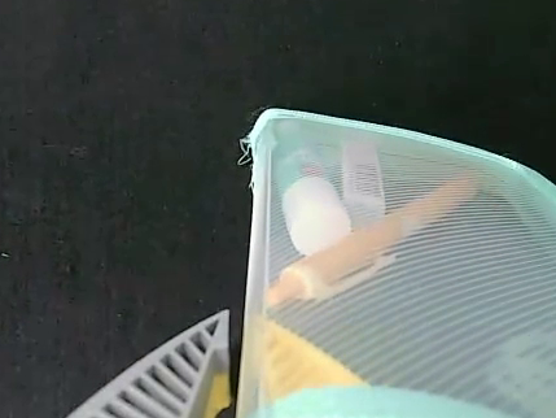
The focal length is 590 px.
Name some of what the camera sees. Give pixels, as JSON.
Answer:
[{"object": "wooden pencil", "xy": [372, 244]}, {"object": "mesh", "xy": [476, 308]}]

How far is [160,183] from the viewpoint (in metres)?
0.236

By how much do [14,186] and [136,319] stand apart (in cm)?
7.3

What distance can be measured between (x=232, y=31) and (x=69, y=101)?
0.068m

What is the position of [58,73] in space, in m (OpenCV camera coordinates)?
(-0.083, -0.051, 0.226)

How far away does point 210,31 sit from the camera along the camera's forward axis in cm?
22.4

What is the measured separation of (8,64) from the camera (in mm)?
225

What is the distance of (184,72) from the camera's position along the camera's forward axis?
227 mm

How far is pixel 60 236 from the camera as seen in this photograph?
9.41 inches

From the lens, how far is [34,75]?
0.226 m

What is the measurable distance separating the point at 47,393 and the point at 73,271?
0.058 meters

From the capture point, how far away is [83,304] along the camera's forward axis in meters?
0.245

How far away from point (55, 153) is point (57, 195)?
0.054 feet

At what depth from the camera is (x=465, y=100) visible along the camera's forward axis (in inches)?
9.13

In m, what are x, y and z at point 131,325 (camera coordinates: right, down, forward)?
(-0.062, 0.049, 0.248)
